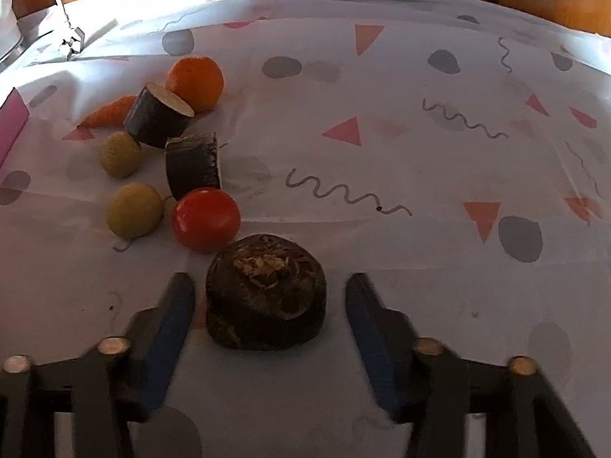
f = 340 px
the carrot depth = 213 mm
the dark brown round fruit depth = 114 mm
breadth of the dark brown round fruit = 44 mm
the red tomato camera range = 142 mm
